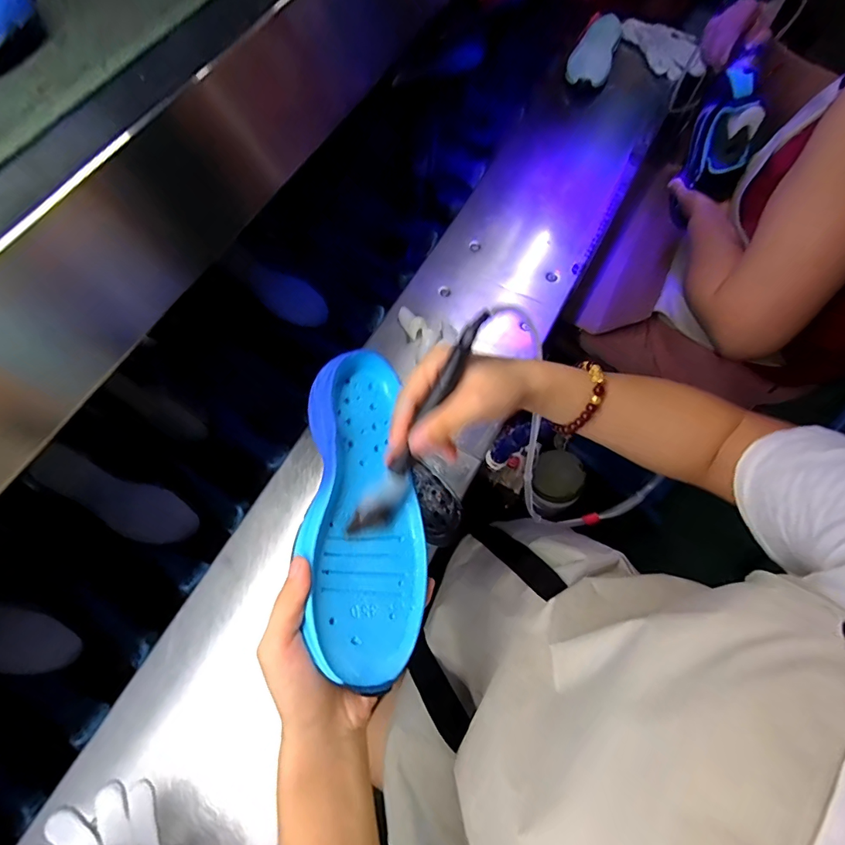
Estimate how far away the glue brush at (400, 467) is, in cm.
29.6
